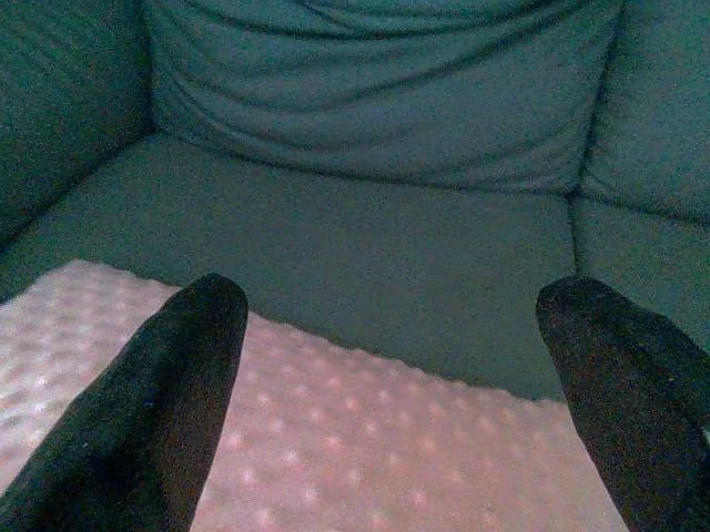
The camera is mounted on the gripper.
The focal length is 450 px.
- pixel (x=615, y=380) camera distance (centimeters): 7.5
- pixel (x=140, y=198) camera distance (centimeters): 43.3
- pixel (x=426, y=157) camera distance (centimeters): 42.4
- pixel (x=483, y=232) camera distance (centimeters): 41.3
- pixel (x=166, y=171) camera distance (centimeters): 45.8
